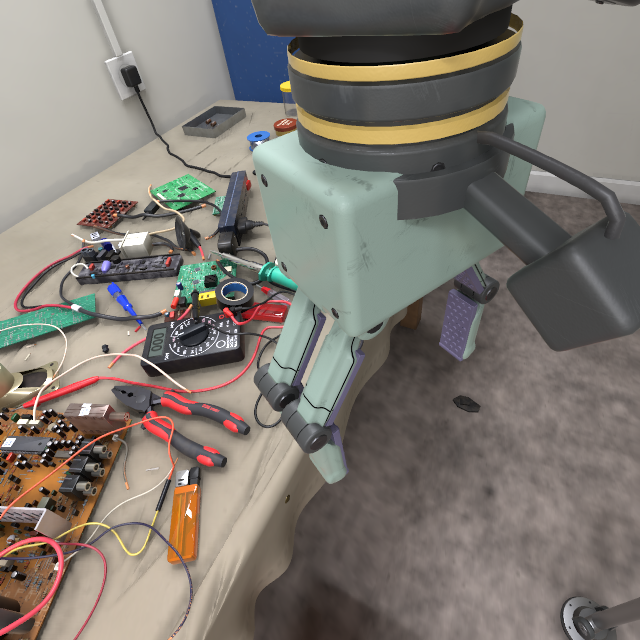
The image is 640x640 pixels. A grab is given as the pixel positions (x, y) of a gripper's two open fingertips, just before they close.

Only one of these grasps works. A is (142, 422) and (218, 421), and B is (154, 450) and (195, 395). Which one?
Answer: B

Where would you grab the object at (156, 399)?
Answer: [[146, 454], [209, 393]]

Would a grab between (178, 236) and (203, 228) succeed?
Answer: No

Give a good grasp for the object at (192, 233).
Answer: [[172, 245], [206, 236]]

